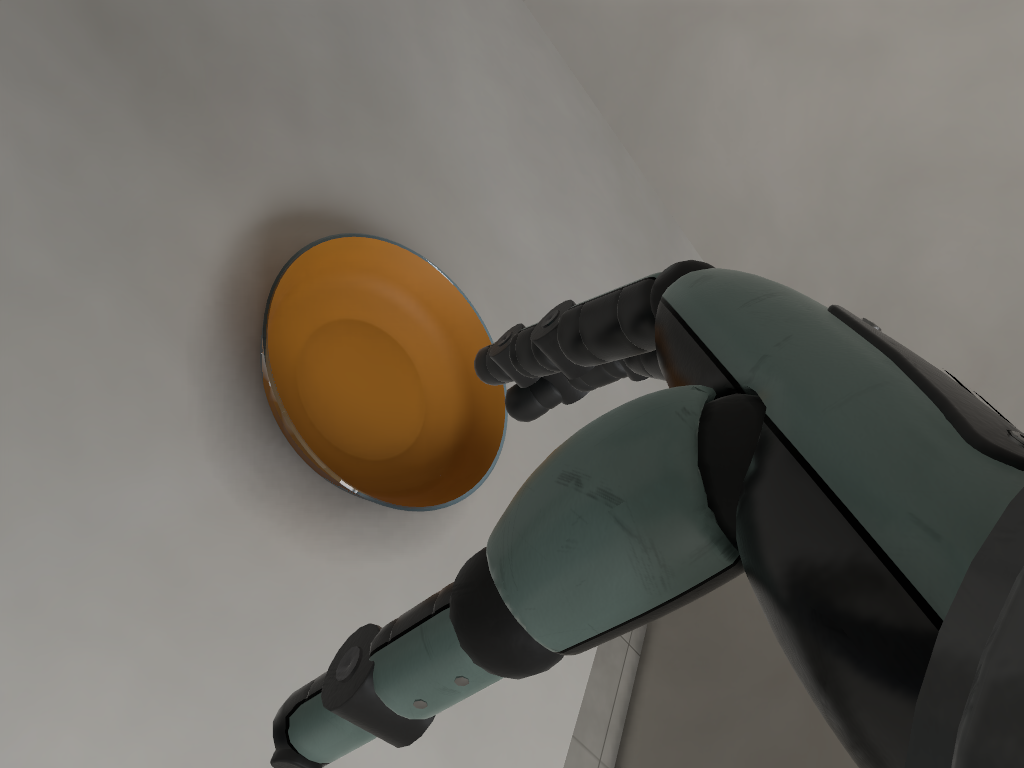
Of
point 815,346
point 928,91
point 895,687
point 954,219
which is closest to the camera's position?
point 895,687

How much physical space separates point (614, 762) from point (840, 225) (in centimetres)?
126.9

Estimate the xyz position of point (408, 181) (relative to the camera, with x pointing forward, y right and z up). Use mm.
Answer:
(581, -89, 175)

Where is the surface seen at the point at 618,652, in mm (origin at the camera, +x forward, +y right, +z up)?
(1702, 269, -679)

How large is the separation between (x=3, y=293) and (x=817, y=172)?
122.6 cm

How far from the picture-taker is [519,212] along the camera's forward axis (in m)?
0.69

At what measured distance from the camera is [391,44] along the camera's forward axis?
63.1 centimetres

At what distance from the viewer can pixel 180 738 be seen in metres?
0.32

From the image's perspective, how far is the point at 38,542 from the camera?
0.31 metres

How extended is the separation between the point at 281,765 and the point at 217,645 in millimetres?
273

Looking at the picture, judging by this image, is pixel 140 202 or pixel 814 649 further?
pixel 140 202

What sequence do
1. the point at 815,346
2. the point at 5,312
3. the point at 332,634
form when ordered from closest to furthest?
the point at 815,346
the point at 5,312
the point at 332,634

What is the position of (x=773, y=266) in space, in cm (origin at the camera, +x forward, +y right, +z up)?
(134.0, 52.1, 23.4)

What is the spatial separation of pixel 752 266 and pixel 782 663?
2.832 ft

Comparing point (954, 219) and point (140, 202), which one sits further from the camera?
point (954, 219)

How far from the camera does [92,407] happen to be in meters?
0.34

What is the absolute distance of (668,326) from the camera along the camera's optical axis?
0.338ft

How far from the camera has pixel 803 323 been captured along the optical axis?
0.09 m

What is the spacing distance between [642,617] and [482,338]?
433 mm

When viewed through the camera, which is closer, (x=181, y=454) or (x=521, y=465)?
(x=181, y=454)

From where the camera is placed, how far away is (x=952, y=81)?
105.1 centimetres

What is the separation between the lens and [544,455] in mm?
587

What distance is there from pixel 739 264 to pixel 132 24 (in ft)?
3.82
